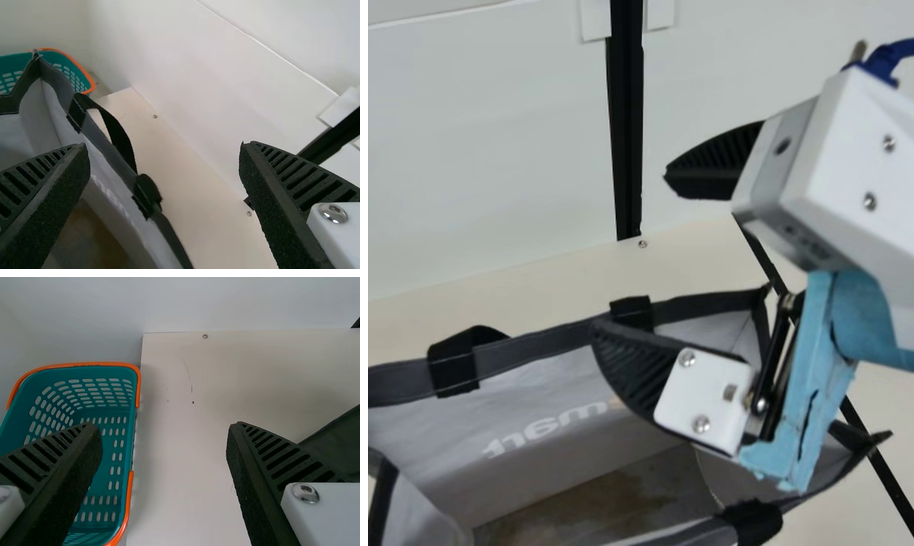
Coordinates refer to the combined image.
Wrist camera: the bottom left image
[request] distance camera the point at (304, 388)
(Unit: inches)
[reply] 19.9 in
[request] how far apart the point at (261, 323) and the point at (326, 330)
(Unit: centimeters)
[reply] 18.1 cm
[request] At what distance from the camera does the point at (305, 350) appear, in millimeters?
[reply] 555 mm
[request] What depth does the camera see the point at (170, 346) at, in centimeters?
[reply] 57.2 cm
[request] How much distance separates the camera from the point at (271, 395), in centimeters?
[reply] 50.0 cm
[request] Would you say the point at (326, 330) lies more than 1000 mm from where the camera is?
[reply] nope
